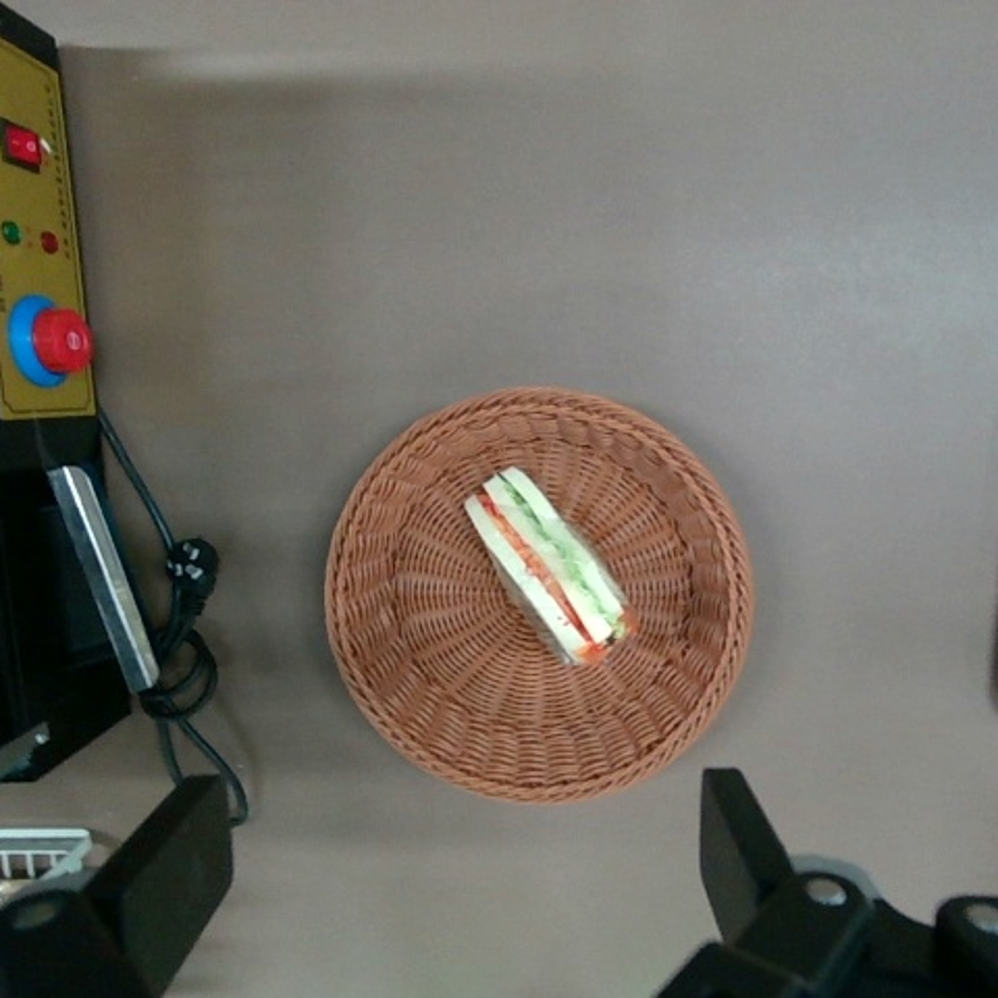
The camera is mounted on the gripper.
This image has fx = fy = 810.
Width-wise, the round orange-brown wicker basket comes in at 292 mm.
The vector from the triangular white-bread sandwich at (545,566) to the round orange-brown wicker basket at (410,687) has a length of 157 mm.
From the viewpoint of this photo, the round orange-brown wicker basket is 589 mm away.
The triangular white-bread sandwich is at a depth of 513 mm.
